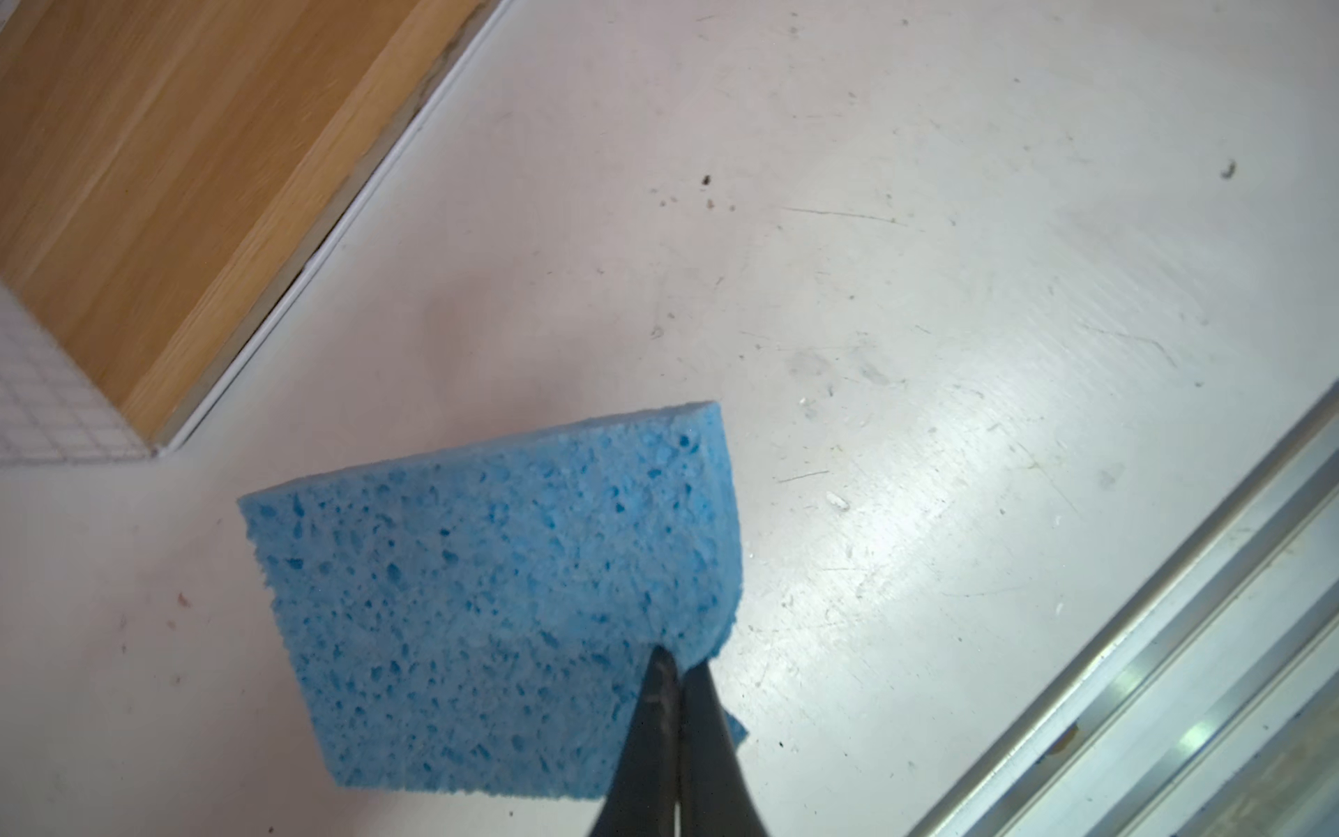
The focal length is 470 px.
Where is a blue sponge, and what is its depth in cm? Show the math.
Position in the image: (485, 577)
Edges: (477, 445), (547, 796)
Apparent size = √((547 − 477)² + (796 − 445)²) = 358 px
Real size ≈ 7.7 cm
Depth = focal length × real size ÷ apparent size = 470 × 7.7 ÷ 358 = 10.1 cm
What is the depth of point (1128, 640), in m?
0.179
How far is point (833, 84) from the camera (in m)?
0.194
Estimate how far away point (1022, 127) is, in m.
0.186
